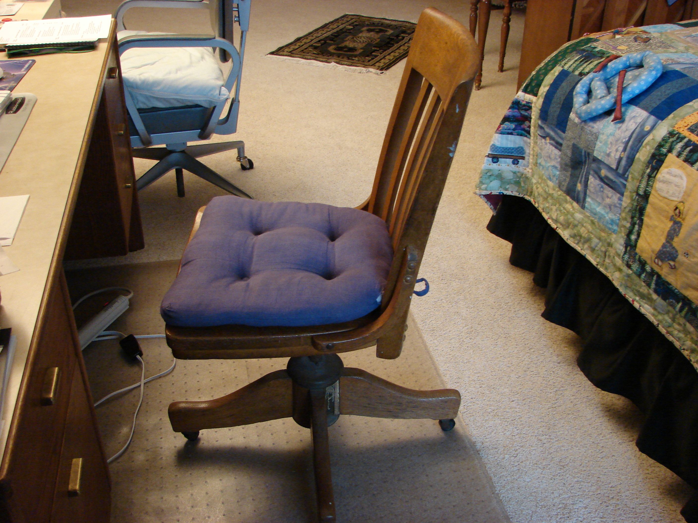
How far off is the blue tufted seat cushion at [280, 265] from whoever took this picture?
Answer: 183.2 centimetres
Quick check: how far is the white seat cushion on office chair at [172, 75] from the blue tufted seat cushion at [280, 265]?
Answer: 102.8 centimetres
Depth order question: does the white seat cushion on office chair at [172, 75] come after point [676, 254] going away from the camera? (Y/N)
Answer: Y
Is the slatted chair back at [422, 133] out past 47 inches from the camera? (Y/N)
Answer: Y
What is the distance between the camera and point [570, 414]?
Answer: 221.2 centimetres
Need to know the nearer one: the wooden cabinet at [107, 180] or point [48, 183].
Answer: Point [48, 183]
